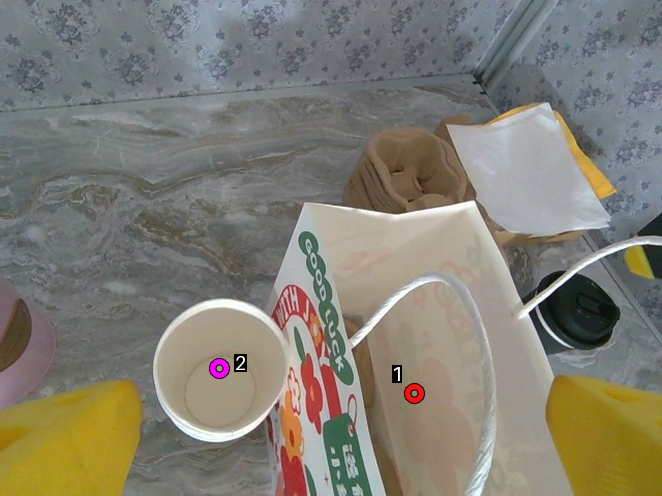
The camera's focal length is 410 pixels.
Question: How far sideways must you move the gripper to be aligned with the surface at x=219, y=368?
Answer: left: 10.8 cm

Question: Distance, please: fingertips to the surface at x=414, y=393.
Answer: ~26.6 cm

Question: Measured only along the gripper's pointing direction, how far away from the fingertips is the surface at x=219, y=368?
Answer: ~21.2 cm

